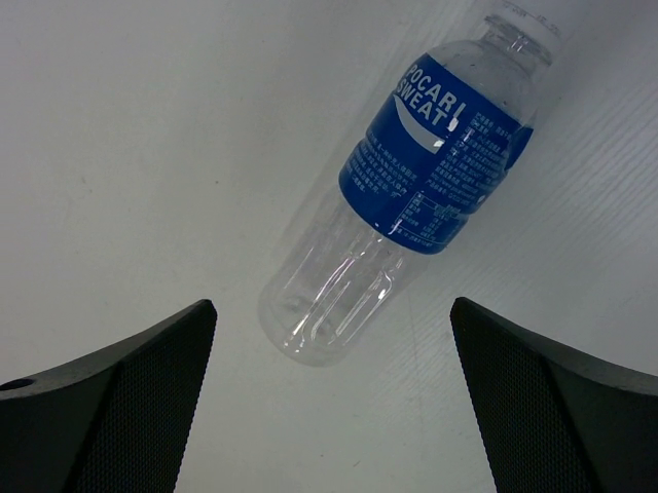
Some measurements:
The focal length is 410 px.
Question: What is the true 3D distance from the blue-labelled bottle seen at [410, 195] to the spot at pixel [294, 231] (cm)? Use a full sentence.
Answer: The real-world distance between the blue-labelled bottle seen at [410, 195] and the spot at pixel [294, 231] is approximately 11.4 cm.

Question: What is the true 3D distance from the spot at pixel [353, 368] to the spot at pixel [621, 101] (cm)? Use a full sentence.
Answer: The real-world distance between the spot at pixel [353, 368] and the spot at pixel [621, 101] is approximately 22.3 cm.

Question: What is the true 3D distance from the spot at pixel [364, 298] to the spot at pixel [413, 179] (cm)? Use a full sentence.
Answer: The real-world distance between the spot at pixel [364, 298] and the spot at pixel [413, 179] is approximately 11.9 cm.

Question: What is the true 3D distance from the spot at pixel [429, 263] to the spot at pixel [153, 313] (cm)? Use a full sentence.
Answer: The real-world distance between the spot at pixel [429, 263] and the spot at pixel [153, 313] is approximately 23.9 cm.

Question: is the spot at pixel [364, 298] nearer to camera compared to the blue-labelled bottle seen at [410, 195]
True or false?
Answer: False.

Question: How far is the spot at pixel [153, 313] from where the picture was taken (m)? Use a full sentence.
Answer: The depth of the spot at pixel [153, 313] is 0.344 m.

